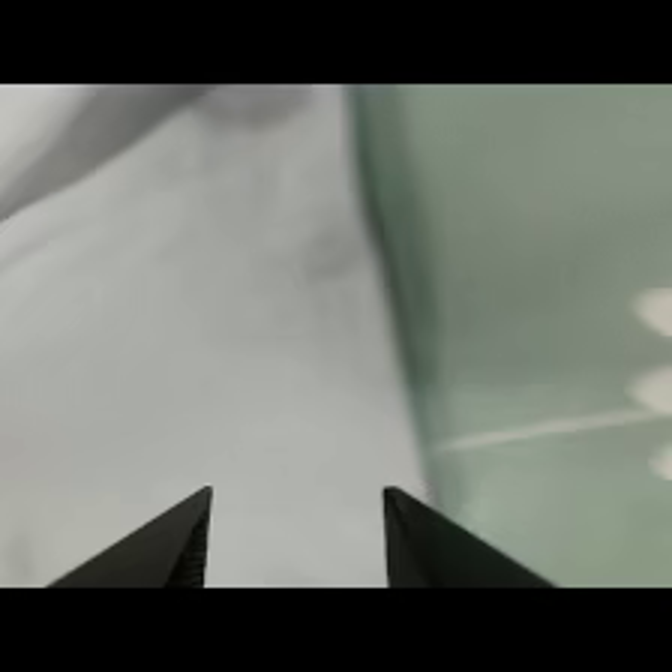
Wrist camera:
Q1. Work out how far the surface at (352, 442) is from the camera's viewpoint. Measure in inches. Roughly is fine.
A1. about 10 in

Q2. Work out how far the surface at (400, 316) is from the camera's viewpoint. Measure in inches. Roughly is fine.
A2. about 8 in

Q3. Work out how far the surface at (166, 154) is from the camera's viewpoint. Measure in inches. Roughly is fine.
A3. about 10 in

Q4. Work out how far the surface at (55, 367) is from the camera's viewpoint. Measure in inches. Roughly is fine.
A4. about 14 in

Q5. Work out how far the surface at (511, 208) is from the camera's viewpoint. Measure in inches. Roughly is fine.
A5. about 7 in

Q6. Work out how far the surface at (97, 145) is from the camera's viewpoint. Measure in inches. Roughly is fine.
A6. about 11 in

